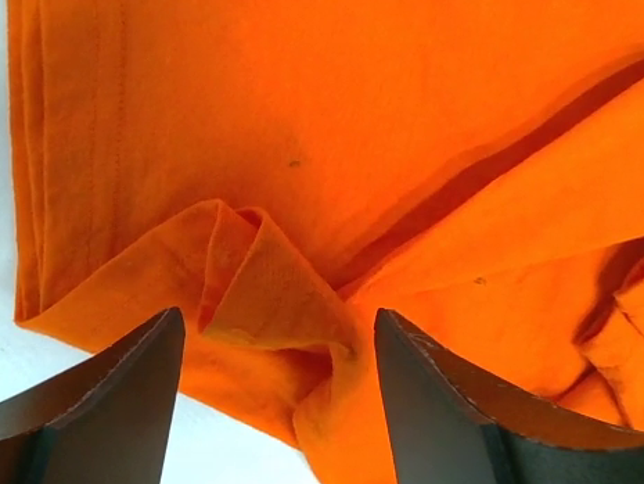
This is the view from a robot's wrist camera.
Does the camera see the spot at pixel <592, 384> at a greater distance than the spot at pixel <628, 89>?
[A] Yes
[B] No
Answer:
[A]
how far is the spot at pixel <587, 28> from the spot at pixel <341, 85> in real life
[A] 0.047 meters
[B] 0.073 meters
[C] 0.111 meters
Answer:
[B]
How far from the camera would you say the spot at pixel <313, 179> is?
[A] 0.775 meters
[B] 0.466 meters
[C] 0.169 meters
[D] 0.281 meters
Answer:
[C]
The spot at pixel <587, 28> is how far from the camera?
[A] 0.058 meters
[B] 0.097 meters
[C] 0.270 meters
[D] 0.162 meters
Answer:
[D]
